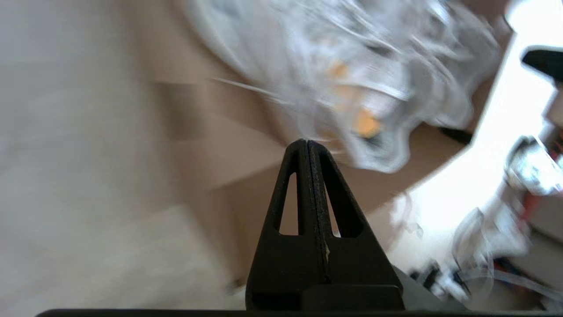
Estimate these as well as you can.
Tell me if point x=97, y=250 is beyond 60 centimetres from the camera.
No
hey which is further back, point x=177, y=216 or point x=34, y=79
point x=177, y=216
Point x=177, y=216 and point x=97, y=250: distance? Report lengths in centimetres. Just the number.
8.1
